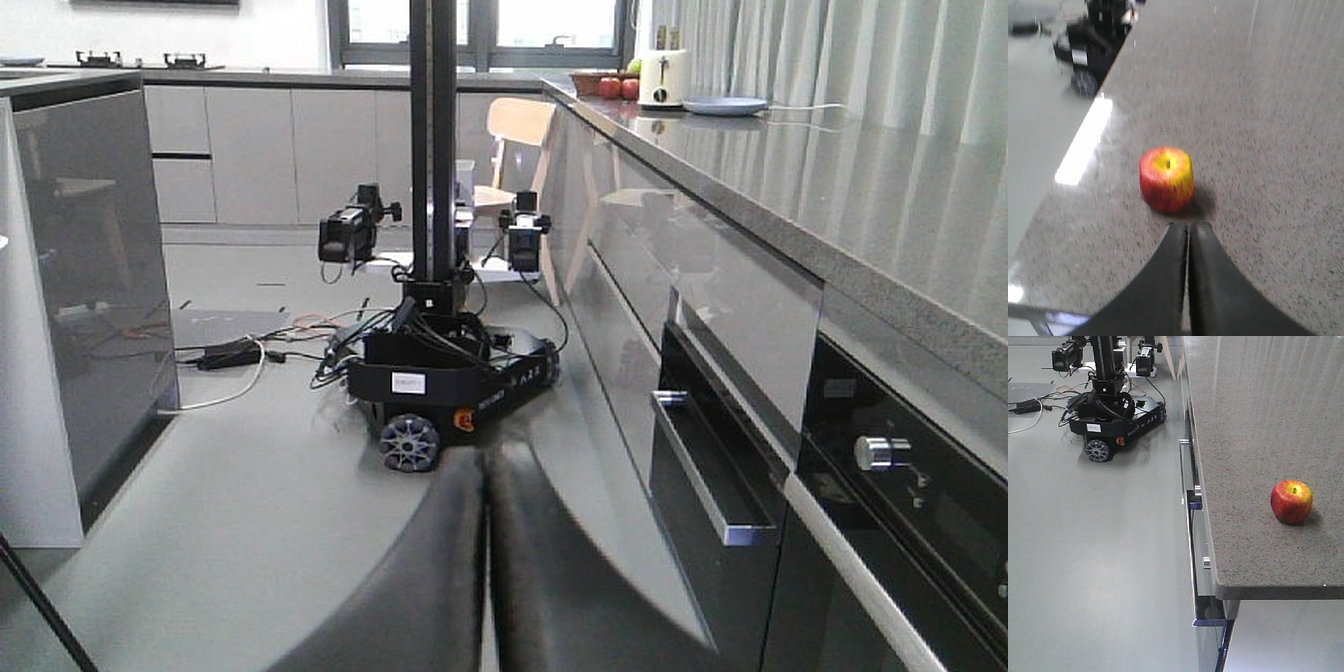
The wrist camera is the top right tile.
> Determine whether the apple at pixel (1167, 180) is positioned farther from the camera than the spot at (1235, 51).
no
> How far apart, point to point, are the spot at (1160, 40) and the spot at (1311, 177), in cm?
Estimated: 46.4 cm.
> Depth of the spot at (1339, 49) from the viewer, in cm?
Approximately 76.8 cm.
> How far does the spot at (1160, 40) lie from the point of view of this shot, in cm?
Depth: 78.2 cm.
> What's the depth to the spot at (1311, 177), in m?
Around 0.494 m.
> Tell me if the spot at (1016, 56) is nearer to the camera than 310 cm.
yes
